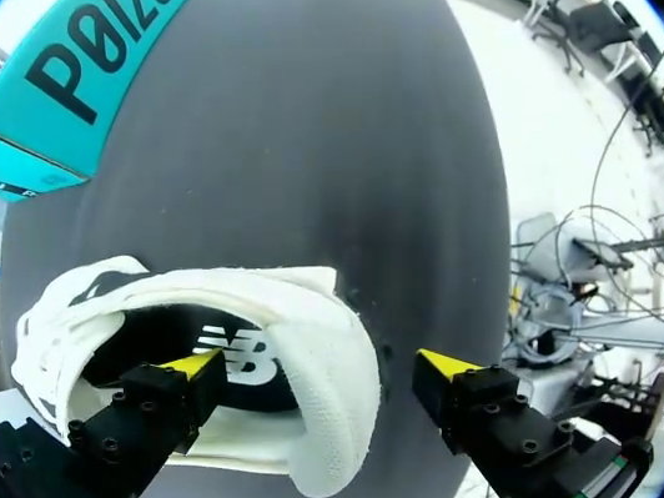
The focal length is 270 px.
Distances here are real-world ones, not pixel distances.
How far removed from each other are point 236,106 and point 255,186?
0.076 meters

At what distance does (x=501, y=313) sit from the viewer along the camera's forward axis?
164 millimetres

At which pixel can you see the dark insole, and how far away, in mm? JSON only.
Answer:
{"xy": [241, 355], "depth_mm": 117}

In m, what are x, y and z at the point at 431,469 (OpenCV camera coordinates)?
(0.084, 0.180, 0.148)

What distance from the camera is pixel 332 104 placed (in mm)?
180

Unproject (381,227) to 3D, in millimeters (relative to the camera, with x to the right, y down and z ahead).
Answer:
(32, -14, 169)

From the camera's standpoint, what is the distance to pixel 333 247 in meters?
0.167

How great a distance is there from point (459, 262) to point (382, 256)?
5.7cm

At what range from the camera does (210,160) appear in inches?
6.82

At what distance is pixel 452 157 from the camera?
0.582 feet

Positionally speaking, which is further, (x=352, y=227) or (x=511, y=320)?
(x=511, y=320)

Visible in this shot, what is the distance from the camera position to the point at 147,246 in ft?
0.540

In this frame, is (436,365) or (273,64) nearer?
(436,365)

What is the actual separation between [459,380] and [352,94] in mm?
200

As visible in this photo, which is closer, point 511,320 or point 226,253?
point 226,253

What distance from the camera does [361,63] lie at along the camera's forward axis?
187 mm

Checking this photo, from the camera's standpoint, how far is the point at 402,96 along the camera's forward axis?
183mm

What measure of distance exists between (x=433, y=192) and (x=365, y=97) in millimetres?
91
